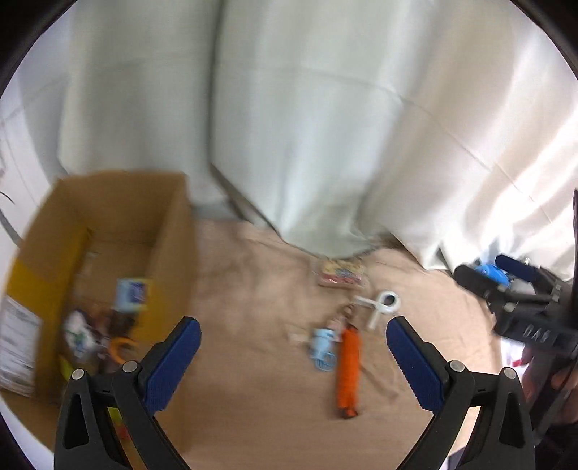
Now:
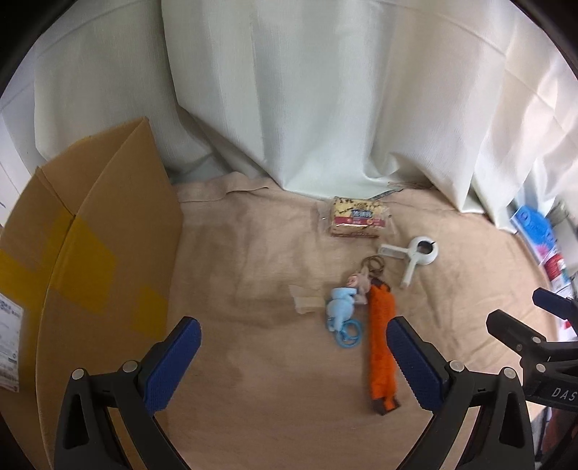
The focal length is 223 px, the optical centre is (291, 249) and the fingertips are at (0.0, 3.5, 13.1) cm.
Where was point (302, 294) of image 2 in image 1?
[293, 330]
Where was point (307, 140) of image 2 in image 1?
[310, 204]
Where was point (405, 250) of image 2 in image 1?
[373, 302]
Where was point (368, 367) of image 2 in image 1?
[337, 386]
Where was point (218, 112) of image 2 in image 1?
[244, 177]
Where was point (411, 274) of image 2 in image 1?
[375, 321]
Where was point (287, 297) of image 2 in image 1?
[281, 331]
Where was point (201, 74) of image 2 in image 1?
[236, 143]
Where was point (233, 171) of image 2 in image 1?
[244, 220]
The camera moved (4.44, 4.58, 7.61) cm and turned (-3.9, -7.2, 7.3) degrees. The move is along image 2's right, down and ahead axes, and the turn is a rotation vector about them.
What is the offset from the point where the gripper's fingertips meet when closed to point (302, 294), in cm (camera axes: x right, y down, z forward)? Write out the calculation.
Same point in image 1: (293, 330)
Lens distortion: small
Corrected for the turn = (293, 330) rotated by (3.9, 7.2, -7.3) degrees = (330, 311)
Disparity in x = 330 - 302 = 28 px
Pixels from centre = 330 - 291 = 39 px
Depth = (focal length * move right - pixels from centre * move ahead) / disparity = (223 * 4.44 - 39 * 7.61) / 28 = (990.12 - 296.79) / 28 = 693.33 / 28 = 24.8 cm
Right of the camera = (x - centre x) * depth / focal length = (302 - 291) * 24.8 / 223 = 1.2 cm
Down from the camera = (y - centre y) * depth / focal length = (294 - 249) * 24.8 / 223 = 5.0 cm
From the fingertips = (right, down, depth) - fingertips = (1.2, 5.0, 24.8) - (0.0, 3.5, 13.1) = (1.2, 1.5, 11.7) cm
Between the fingers? no
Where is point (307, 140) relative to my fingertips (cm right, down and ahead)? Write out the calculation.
Same point in image 1: (310, 204)
Lens distortion: too large to triangulate
Depth by eye ~ 28.9 cm
Right of the camera ~ 2.3 cm
Down from the camera ~ -15.6 cm
From the fingertips = (right, down, depth) - fingertips = (2.3, -15.6, 28.9) - (0.0, 3.5, 13.1) = (2.3, -19.1, 15.8) cm
Between the fingers? no
